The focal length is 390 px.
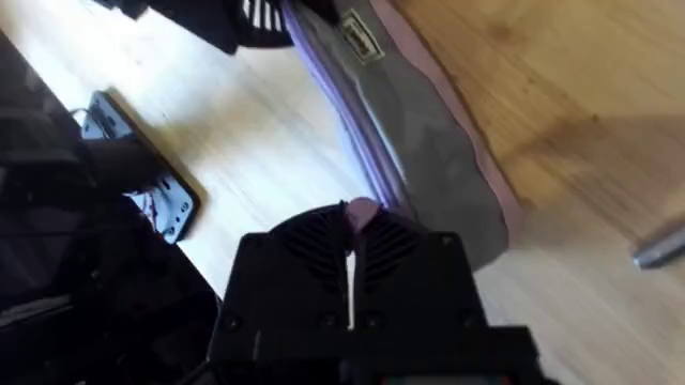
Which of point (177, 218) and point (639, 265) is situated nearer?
point (639, 265)

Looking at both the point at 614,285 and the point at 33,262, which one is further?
the point at 33,262

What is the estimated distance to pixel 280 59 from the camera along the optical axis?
35.6 centimetres

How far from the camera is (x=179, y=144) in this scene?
0.431 meters

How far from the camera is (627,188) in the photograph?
246 mm

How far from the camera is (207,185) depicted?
0.418 metres

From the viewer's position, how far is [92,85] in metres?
0.488

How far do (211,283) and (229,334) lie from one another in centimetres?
35.0

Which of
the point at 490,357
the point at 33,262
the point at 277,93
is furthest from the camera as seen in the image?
the point at 33,262

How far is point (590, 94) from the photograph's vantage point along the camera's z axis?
0.250 metres

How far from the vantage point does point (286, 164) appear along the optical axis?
36.7 centimetres

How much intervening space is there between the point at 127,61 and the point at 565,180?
464 mm

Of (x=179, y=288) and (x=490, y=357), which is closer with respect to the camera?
(x=490, y=357)

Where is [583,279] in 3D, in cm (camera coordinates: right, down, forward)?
(15.9, 6.2, 26.3)

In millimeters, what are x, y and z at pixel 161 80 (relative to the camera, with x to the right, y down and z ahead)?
(-205, -117, 431)

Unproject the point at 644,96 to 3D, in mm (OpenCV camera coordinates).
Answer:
(181, -55, 238)

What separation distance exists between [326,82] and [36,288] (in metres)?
1.751

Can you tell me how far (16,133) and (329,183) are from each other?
0.870 ft

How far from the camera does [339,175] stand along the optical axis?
342 mm

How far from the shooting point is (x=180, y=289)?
1.853m

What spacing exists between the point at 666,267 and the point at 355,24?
9.75 inches

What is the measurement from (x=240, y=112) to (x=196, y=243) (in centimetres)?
16.0

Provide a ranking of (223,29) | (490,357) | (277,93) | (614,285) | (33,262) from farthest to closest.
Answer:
(33,262)
(277,93)
(614,285)
(223,29)
(490,357)
